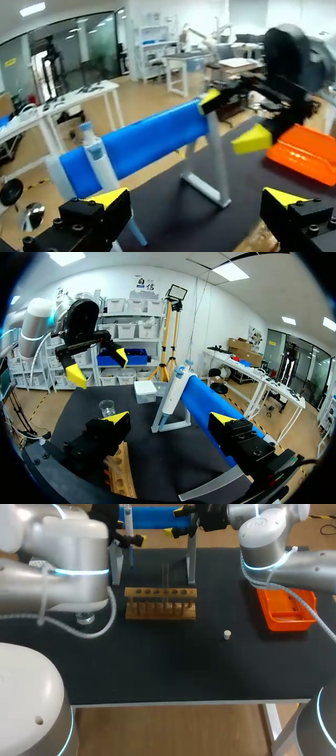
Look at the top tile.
Is point (x=42, y=129) more in the foreground than point (x=320, y=159)?
Answer:
no
Is point (x=69, y=142) more in the foreground than point (x=178, y=19)?
Answer:
yes
Is point (x=87, y=172) more in the foreground than point (x=49, y=78)?
Answer:
yes
What depth does the camera see point (x=334, y=185) at?
Answer:
Point (x=334, y=185) is at a depth of 0.35 meters.
Point (x=87, y=172) and point (x=69, y=142): distance?
Answer:
The direct distance between point (x=87, y=172) and point (x=69, y=142) works out to 2.54 meters.
Let me check the distance from point (x=178, y=19) to point (x=42, y=129).
Answer:
distance from point (x=178, y=19) to point (x=42, y=129) is roughly 4.72 meters
